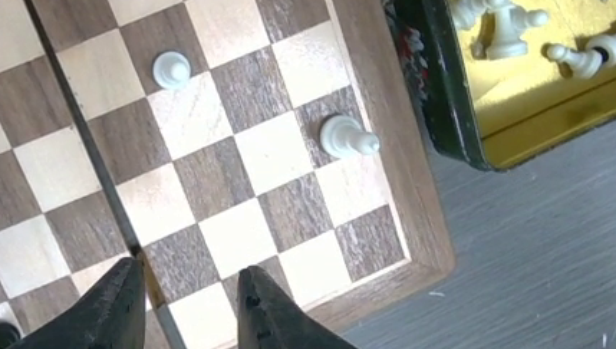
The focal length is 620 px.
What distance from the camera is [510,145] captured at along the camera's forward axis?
12.73 inches

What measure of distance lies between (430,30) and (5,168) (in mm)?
191

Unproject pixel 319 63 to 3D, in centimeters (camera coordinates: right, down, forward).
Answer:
(0.4, -5.0, 28.7)

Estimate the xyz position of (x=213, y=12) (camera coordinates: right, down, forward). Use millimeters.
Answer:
(-41, -69, 265)

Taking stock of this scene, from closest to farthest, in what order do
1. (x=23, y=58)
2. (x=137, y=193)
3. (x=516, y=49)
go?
(x=23, y=58)
(x=137, y=193)
(x=516, y=49)

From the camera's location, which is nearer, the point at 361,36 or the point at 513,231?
the point at 361,36

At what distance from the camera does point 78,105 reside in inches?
9.86

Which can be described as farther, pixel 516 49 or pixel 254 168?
pixel 516 49

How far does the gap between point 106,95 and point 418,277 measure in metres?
0.179

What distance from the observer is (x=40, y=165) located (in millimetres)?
250

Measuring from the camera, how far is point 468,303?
37.3cm

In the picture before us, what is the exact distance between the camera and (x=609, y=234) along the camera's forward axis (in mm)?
398

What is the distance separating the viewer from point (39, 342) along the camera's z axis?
0.283 ft

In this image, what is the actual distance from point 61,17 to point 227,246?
124 mm

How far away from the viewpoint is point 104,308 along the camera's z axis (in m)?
0.103

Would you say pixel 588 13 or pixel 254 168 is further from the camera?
pixel 588 13

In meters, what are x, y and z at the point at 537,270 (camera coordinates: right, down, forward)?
(0.130, 0.056, 0.386)

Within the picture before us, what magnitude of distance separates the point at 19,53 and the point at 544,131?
248 mm

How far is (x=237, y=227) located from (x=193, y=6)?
100 millimetres

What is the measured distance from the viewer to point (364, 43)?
0.961ft

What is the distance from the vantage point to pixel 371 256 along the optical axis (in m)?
0.314

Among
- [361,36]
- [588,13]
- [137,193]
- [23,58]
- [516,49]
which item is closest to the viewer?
[23,58]

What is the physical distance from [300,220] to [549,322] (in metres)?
0.189
